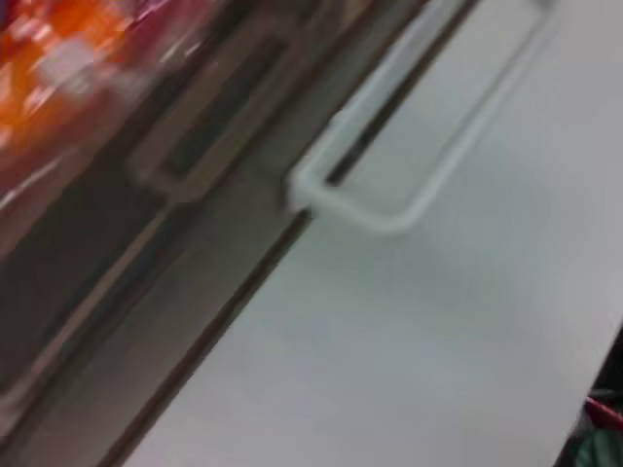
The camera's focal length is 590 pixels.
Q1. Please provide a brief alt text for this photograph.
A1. A tilted view shows a white loop handle on a pale panel, with shiny orange and red items in the upper left corner.

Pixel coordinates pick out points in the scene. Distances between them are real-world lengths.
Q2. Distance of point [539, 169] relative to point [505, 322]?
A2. approx. 118 millimetres

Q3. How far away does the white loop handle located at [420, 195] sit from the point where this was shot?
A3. approx. 423 millimetres

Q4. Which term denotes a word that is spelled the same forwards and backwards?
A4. Such a word is called a palindrome.

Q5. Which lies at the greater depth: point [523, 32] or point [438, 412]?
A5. point [523, 32]

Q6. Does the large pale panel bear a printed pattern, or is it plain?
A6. It is plain.

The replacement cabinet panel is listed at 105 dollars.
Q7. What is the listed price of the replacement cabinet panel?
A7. 105 dollars

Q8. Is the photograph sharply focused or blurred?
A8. The photograph is blurred.

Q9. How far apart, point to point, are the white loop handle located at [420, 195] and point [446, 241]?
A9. approx. 38 millimetres

